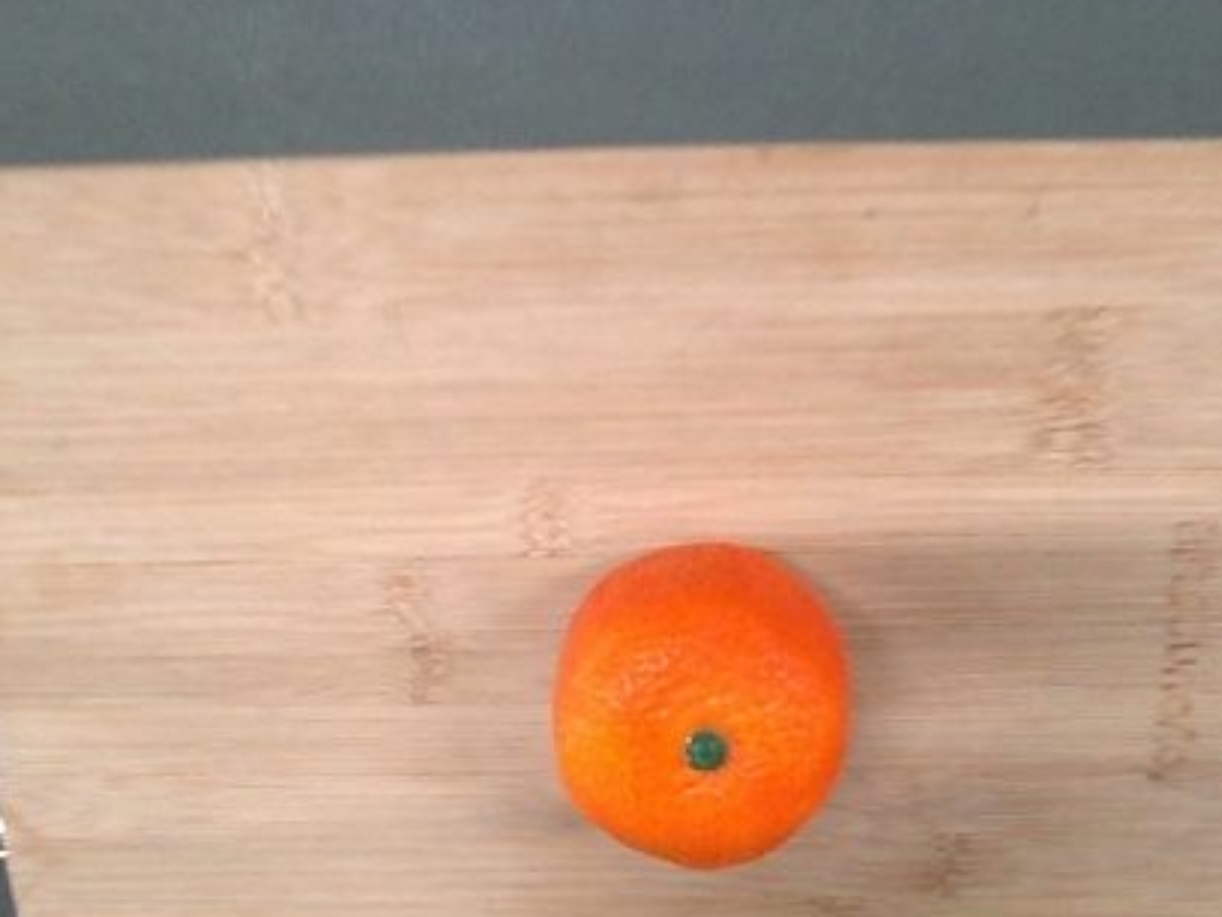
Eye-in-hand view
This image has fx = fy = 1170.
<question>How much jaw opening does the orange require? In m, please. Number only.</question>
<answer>0.06</answer>
